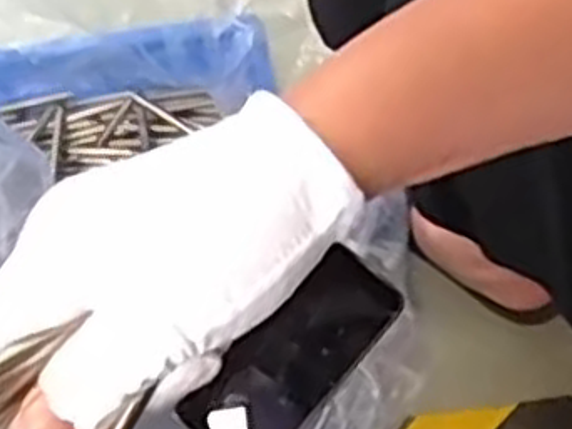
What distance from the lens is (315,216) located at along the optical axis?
0.30 meters

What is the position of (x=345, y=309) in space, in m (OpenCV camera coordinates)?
(0.040, 0.064, 0.717)

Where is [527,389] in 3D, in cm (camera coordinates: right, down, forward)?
(18.6, 13.6, 82.1)

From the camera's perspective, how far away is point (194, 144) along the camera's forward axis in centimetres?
31.9

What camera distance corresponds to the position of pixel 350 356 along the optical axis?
0.72 m

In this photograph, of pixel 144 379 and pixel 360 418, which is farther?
pixel 360 418

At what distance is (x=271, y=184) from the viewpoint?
30.1cm

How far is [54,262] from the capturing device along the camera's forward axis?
0.32 meters

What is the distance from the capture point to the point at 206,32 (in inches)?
29.85

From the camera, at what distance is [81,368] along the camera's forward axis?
0.30m

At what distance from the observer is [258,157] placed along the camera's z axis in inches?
12.07

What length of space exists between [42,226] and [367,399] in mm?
434

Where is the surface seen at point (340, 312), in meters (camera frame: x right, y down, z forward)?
(0.036, 0.066, 0.717)

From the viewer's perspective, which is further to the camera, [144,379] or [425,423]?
[425,423]

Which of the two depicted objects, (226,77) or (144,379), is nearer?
(144,379)

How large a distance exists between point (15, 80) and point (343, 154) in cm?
56.9

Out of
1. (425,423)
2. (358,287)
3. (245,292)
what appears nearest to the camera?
(245,292)

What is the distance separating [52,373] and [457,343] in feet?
1.81

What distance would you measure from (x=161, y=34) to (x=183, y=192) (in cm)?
46.9

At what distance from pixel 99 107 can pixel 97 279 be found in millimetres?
557

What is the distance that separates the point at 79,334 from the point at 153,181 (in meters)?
0.05

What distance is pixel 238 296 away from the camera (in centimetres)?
29.8

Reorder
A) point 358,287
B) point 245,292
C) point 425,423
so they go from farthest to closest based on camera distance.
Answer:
point 425,423, point 358,287, point 245,292
